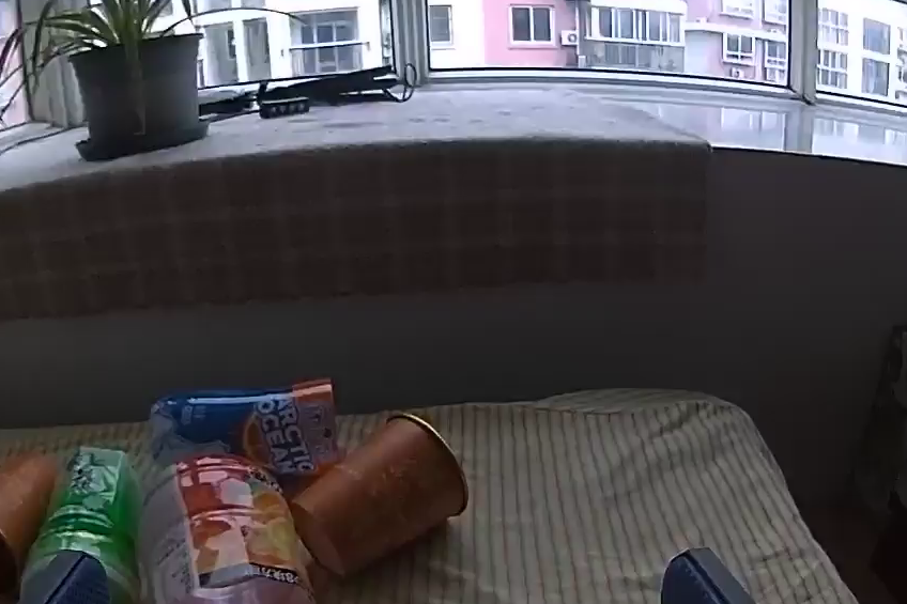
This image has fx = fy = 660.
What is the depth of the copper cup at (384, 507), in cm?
36.4
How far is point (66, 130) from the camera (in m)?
1.03
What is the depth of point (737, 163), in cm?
52.3
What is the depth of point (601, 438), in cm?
44.7
